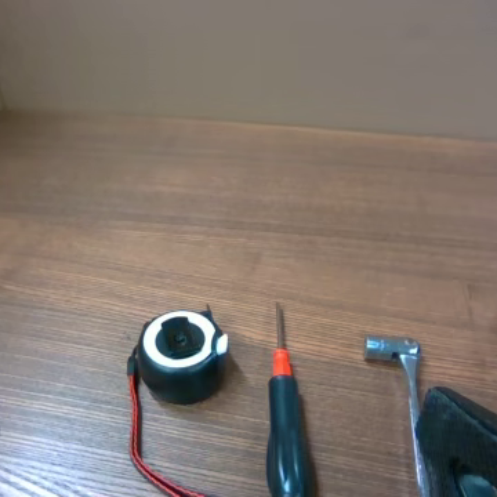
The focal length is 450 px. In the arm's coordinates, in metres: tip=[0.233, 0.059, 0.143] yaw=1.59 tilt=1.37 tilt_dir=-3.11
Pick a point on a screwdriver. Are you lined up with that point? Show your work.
Screwdriver: pixel (287, 468)
Spot straight below the gripper: below the picture
Offset right in the picture ~ 0.034 m
Offset up in the picture ~ 0.053 m
Picture right, in the arm's axes = (cos(yaw), sin(yaw)) = (cos(1.59), sin(1.59)) = (-0.019, 1.000)
Picture up, in the arm's axes = (-sin(yaw), cos(yaw)) = (-1.000, -0.019)
Move = offset right * picture right + offset up * picture up = 0.034 * (-0.019, 1.000) + 0.053 * (-1.000, -0.019) = (-0.054, 0.033) m
Goal = tip + move = (0.233, 0.059) + (-0.054, 0.033) = (0.179, 0.092) m
Length of the move = sqrt((-0.054)**2 + 0.033**2) = 0.063 m
Lined up (within 0.02 m)? 0.063 >= 0.02, so no
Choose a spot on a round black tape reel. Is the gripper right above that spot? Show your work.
Round black tape reel: pixel (184, 343)
Spot straight below the gripper: below the picture
Offset right in the picture ~ -0.021 m
Offset up in the picture ~ 0.126 m
Picture right, in the arm's axes = (cos(yaw), sin(yaw)) = (cos(1.59), sin(1.59)) = (-0.019, 1.000)
Picture up, in the arm's axes = (-sin(yaw), cos(yaw)) = (-1.000, -0.019)
Move = offset right * picture right + offset up * picture up = -0.021 * (-0.019, 1.000) + 0.126 * (-1.000, -0.019) = (-0.126, -0.023) m
Goal = tip + move = (0.233, 0.059) + (-0.126, -0.023) = (0.107, 0.036) m
Length of the move = sqrt((-0.126)**2 + (-0.023)**2) = 0.128 m
Lined up (within 0.02 m)? 0.128 >= 0.02, so no
